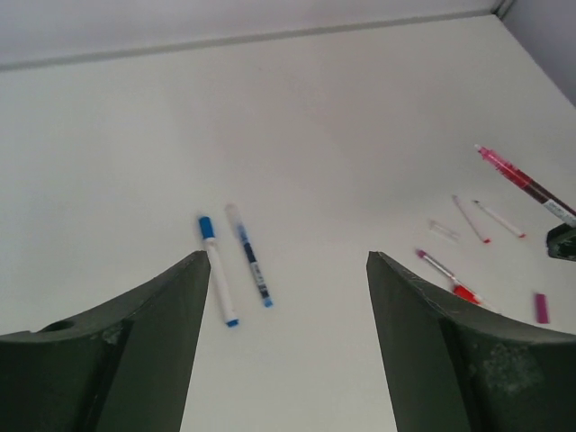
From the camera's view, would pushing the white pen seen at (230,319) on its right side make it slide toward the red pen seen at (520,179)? no
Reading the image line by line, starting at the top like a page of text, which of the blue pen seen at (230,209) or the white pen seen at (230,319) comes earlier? the blue pen
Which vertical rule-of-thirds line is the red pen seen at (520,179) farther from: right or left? left
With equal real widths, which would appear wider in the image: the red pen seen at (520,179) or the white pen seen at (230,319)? the red pen
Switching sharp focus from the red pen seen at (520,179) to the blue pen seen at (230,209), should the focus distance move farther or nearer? farther
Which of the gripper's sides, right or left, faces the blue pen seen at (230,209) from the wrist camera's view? left
